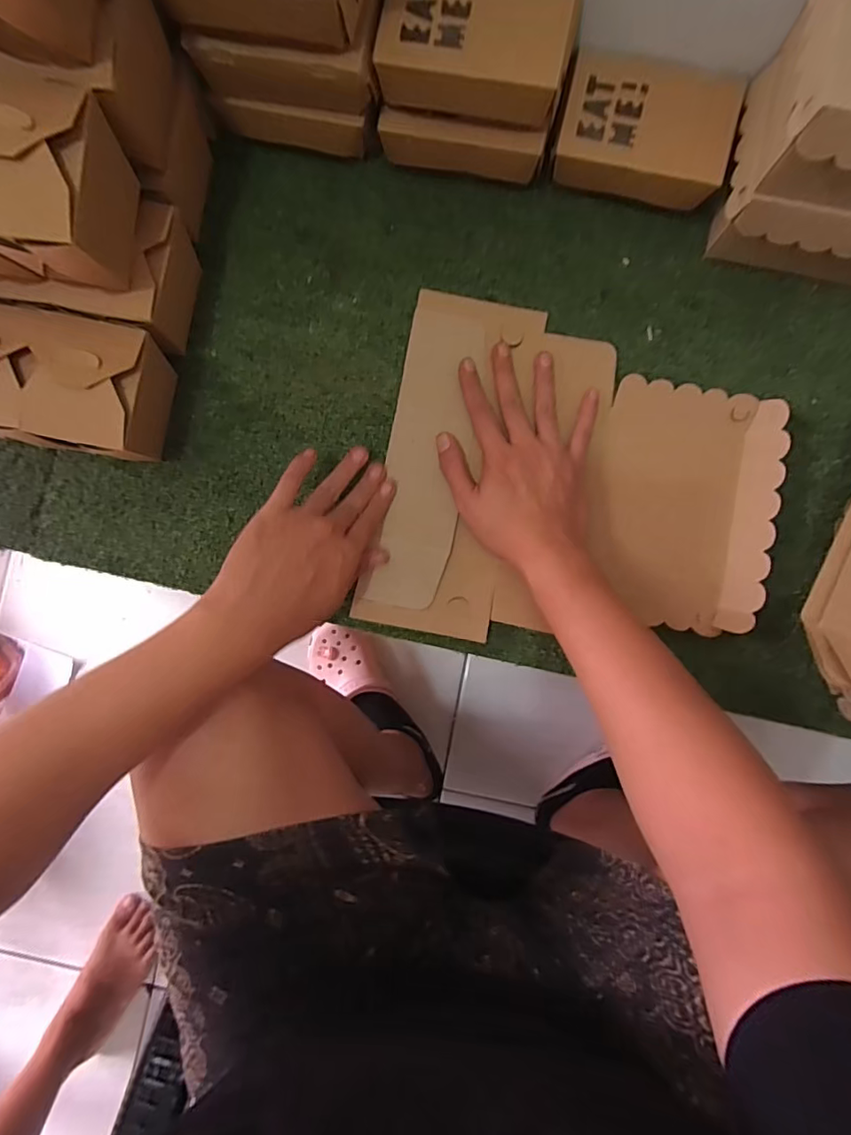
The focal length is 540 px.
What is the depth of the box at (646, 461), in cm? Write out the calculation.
Edge pixels: (385, 458), (775, 539)
Real span ≈ 35.8 cm
Span in pixels = √((775 - 385)² + (539 - 458)²) = 398 px
Distance from the camera = focal length · real span / span in pixels = 540 · 35.8 / 398 = 48.6 cm
